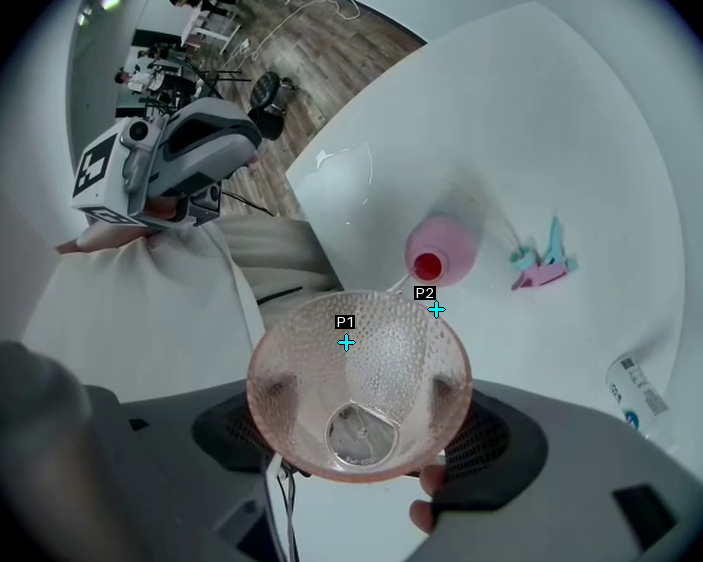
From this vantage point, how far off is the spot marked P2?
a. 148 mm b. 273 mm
b.
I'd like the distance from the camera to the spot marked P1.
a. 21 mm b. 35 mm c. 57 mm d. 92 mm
d.
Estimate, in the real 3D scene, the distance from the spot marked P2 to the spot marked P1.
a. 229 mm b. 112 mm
a.
